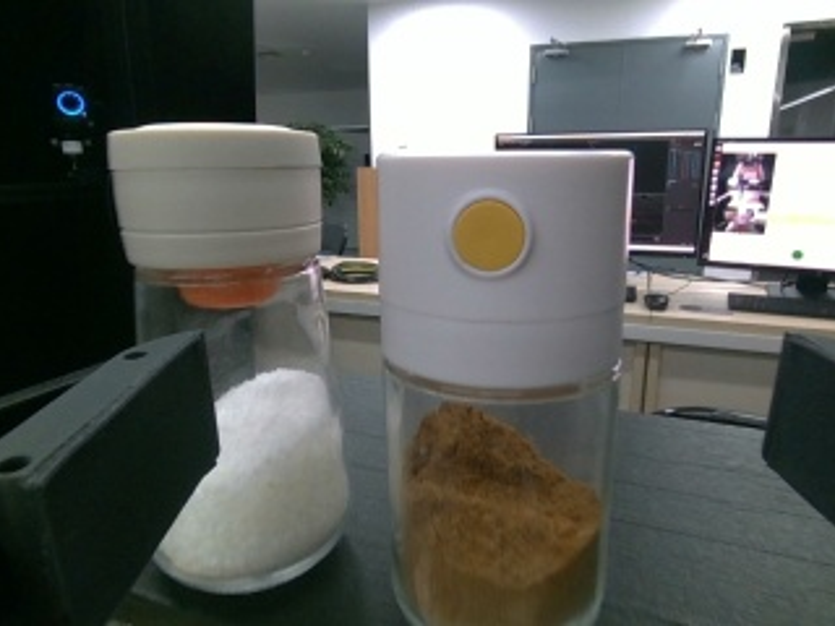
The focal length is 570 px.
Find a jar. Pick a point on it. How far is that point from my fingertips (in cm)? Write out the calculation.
Where the fingertips would meet: pixel (482, 345), depth ≈ 11.2 cm
Jar: pixel (502, 223), depth ≈ 11.8 cm
Ahead = object depth − fingertip depth = 11.8 − 11.2 = 0.6 cm
Right of the fingertips ≈ 0.5 cm
Down from the fingertips ≈ -2.5 cm
Distance = √(ahead² + right² + down²) = √(0.6² + 0.5² + (-2.5)²) = 2.6 cm
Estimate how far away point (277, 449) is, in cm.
17.2
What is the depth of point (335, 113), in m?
4.558
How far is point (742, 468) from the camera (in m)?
0.249
